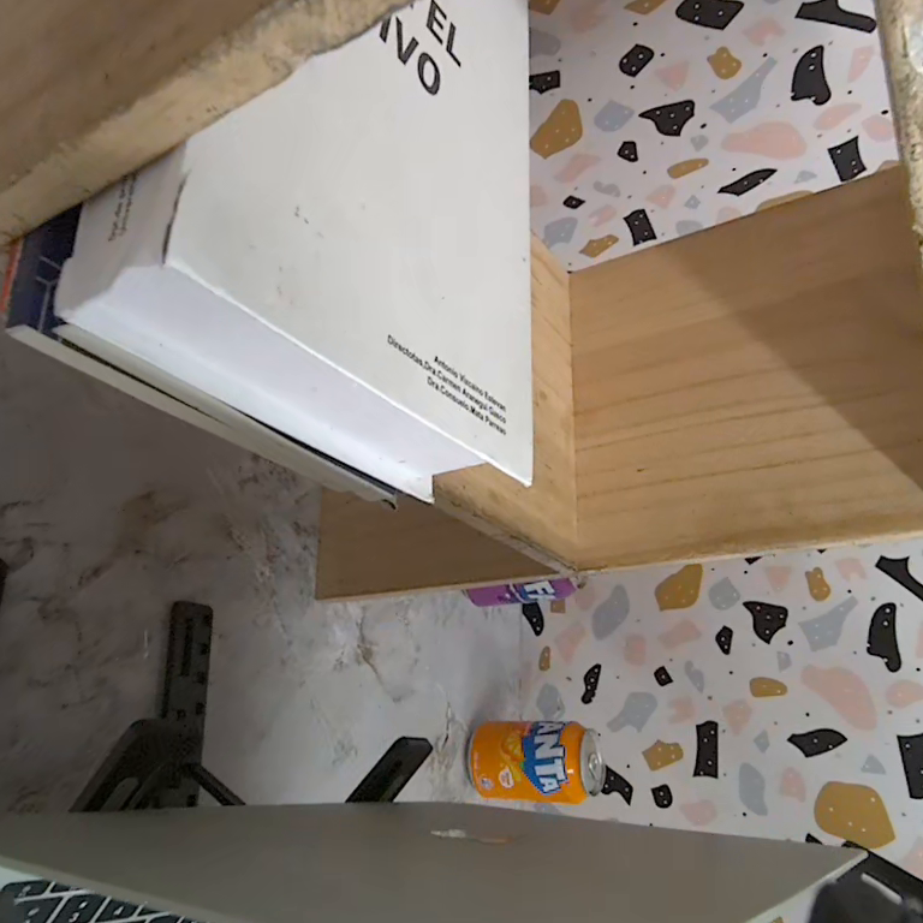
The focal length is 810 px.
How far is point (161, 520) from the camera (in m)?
0.502
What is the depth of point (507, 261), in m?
0.302
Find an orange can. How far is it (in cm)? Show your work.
Location: (529, 757)
Edges: (468, 762), (603, 762)
Size in pixels = 603 − 468 = 135 px
Physical size ≈ 12.1 cm
Distance = focal length × physical size / size in pixels = 810 × 12.1 / 135 = 72.6 cm
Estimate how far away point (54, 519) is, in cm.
44.4
